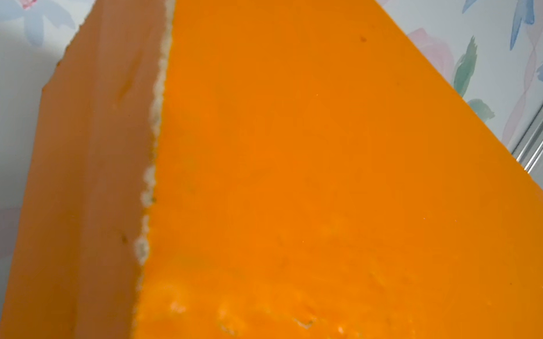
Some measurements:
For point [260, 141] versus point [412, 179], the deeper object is point [412, 179].
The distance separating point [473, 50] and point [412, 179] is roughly 48.9 centimetres.
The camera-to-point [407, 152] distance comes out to 12.4 centimetres.
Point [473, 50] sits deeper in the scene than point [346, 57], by 43.1 centimetres.
